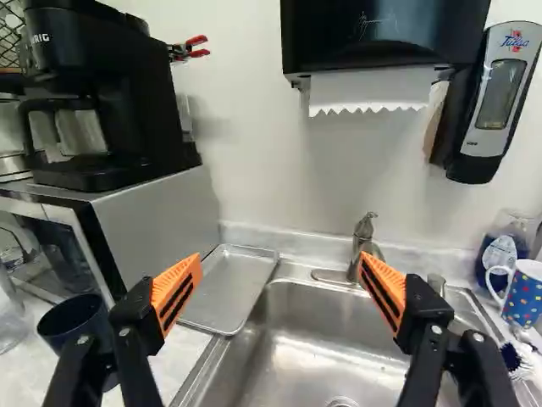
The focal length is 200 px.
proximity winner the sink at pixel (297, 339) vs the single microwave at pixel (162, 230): the single microwave
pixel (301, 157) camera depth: 61 cm
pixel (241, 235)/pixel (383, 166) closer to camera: pixel (383, 166)
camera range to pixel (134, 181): 43 cm
